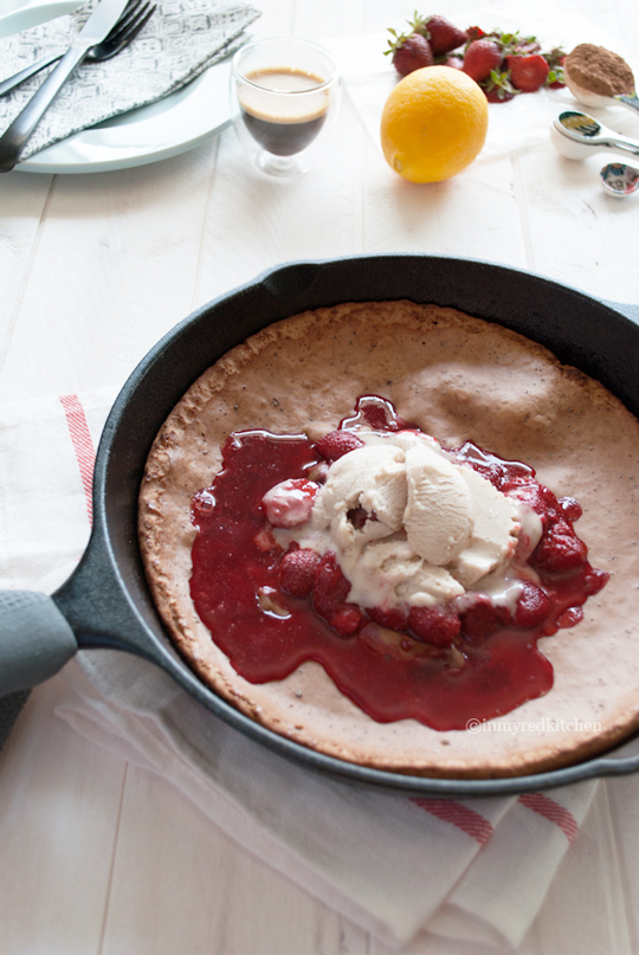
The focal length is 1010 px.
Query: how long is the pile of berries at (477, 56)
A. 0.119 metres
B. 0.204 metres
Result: A
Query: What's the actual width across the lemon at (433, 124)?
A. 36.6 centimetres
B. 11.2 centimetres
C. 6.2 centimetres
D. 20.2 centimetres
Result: C
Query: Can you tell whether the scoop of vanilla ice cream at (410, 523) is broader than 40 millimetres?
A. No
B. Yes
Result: B
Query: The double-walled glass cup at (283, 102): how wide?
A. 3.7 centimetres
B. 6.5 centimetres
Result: B
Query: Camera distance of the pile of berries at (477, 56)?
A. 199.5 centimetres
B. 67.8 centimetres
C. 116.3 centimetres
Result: B
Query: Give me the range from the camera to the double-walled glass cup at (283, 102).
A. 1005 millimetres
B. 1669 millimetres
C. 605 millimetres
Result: C
